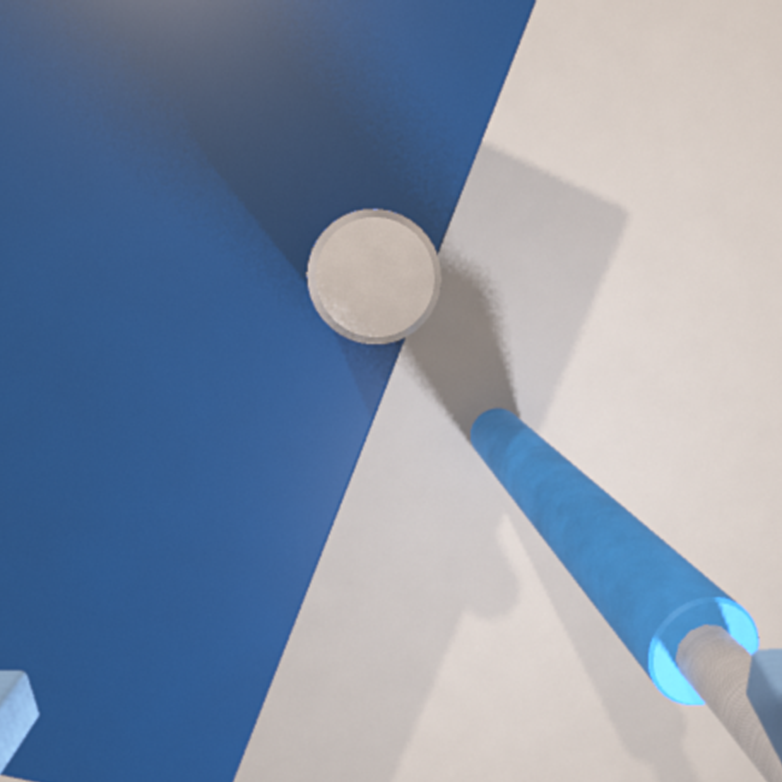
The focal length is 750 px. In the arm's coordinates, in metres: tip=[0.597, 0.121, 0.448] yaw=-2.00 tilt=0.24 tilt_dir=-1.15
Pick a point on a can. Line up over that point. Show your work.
Can: at (373, 276)
Where the gripper would land: (339, 349)
Offset right in the image ≈ 0.018 m
Offset up in the image ≈ 0.050 m
Image right, in the arm's axes = (cos(yaw), sin(yaw)) = (cos(-2.00), sin(-2.00)) = (-0.416, -0.909)
Image up, in the arm's axes = (-sin(yaw), cos(yaw)) = (0.909, -0.416)
Move = offset right · image right + offset up · image up = 0.018 · (-0.416, -0.909) + 0.050 · (0.909, -0.416) = (0.038, -0.037) m
New position = tip + move = (0.597, 0.121) + (0.038, -0.037) = (0.635, 0.084) m
Length of the move = √(0.038² + (-0.037)²) = 0.053 m
Lined up already (within 0.02 m)? 0.053 ≥ 0.02, so no
